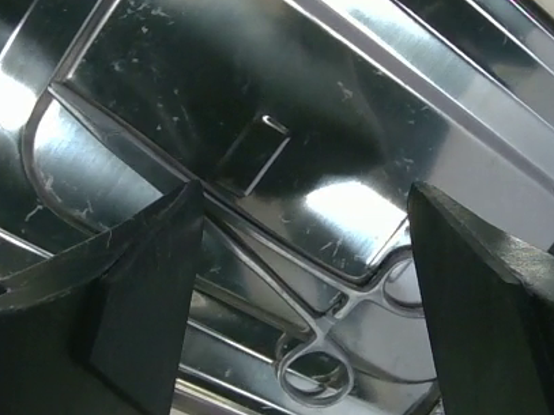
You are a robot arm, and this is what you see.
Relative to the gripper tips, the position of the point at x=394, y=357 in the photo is lower.
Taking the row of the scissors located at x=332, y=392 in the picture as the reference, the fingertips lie above it.
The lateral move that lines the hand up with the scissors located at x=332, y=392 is 0.4 inches to the right.
